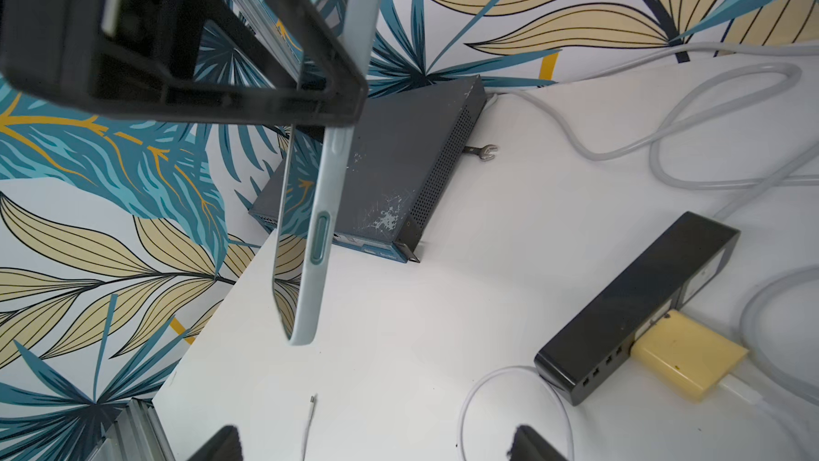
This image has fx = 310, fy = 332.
[request] How far in front of the end effector tip, along its axis, is the yellow charger, in mm? A rough figure will do. Tell me briefly.
[reply] 100 mm or so.
[request] Check: the yellow charger lies to the left of the end effector? Answer yes or no.
[reply] No.
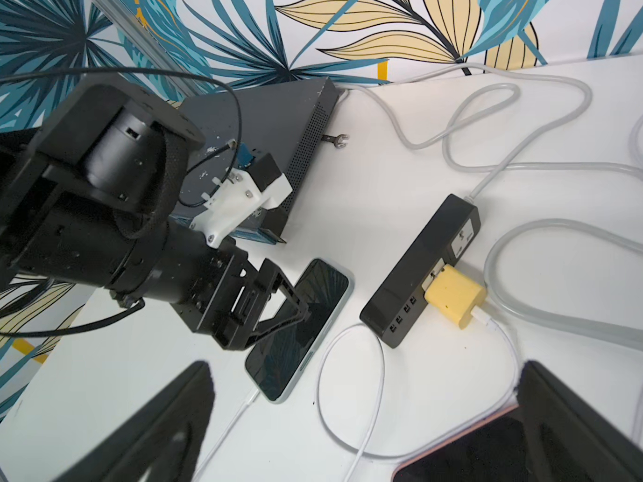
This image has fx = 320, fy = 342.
[request] How far in front of the end effector tip, along its axis, is the phone at pixel (x=279, y=358), in mm? A rough figure will do. Tell me briefly.
[reply] 182 mm or so.
[request] Check: the black power strip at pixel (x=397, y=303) lies to the left of the end effector? Answer yes or no.
[reply] No.
